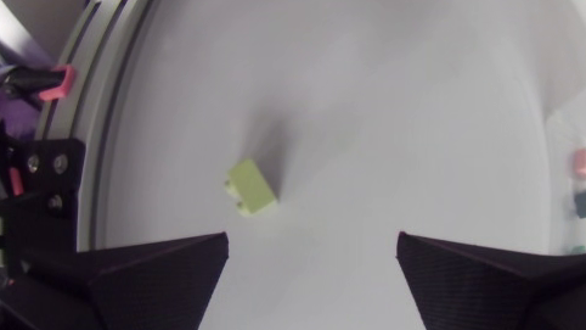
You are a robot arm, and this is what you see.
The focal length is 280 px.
distance from camera to the point at (155, 195) (centimetres)	20
distance camera to the point at (308, 138) (centimetres)	21
the point at (218, 266) camera depth (centimetres)	10
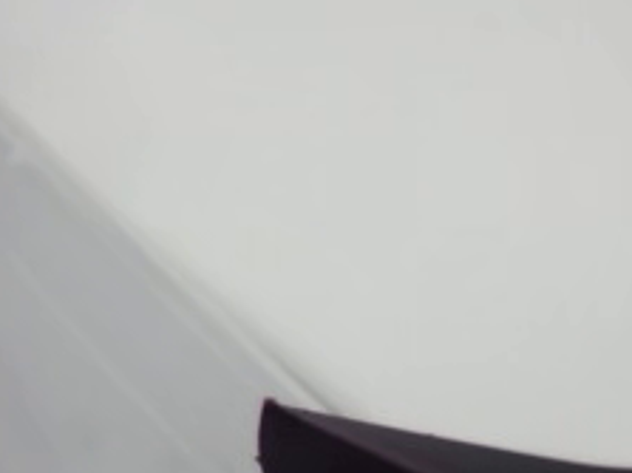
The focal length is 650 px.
distance from camera to the point at (551, 358) (centimetres)	50
distance camera to the point at (213, 293) (centimetres)	55
the point at (619, 196) camera depth (centimetres)	46
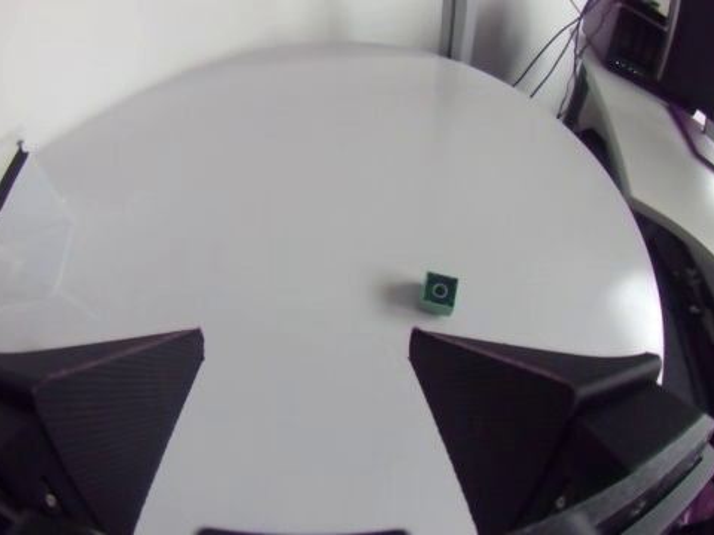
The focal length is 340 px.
distance from camera to the point at (522, 312) (centimetres)	31
distance camera to the point at (350, 208) (centimetres)	37
the point at (463, 161) camera depth (centimetres)	40
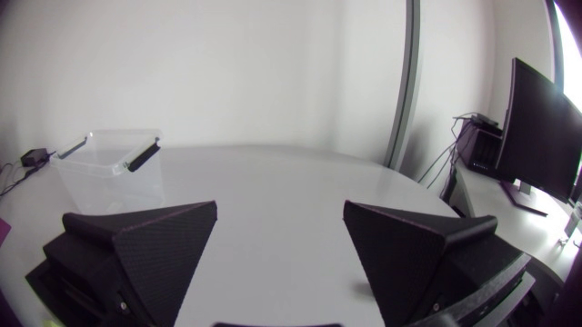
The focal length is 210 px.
distance from camera to the point at (123, 116) (centimetres)	65
distance camera to the point at (330, 51) (centimetres)	70
the point at (281, 8) camera depth (centimetres)	60
